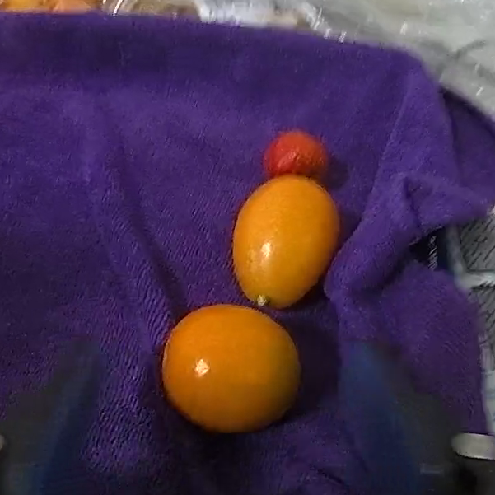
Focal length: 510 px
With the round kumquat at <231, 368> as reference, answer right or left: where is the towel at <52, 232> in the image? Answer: Left
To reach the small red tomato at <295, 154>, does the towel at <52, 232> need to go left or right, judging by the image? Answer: Right
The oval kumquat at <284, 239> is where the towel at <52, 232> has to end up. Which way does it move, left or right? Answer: Right
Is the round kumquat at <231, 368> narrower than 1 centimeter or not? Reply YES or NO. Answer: NO
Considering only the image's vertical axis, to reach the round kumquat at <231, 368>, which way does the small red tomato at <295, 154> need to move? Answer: Down
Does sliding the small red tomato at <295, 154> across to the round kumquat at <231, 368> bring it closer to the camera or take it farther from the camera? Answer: Closer
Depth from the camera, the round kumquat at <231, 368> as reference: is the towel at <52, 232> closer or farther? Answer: Farther
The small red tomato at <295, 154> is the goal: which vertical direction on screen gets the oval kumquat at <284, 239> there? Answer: Up
